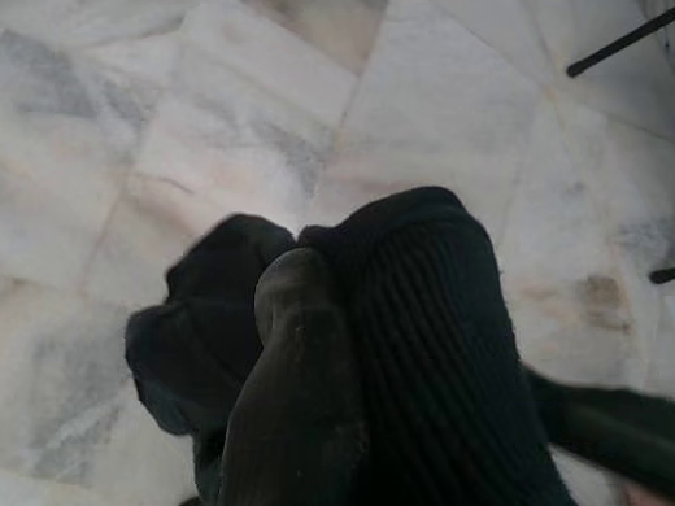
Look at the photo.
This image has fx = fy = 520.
<question>So how far away from us is the surface at (541, 136) in this picture in inches?</question>
<answer>approx. 37.2 inches</answer>
<question>So how far away from us is the surface at (495, 286) in this picture in inches?</question>
<answer>approx. 3.1 inches</answer>
<question>So how far away from us is the surface at (604, 402) in this picture in inches?</question>
<answer>approx. 4.7 inches</answer>
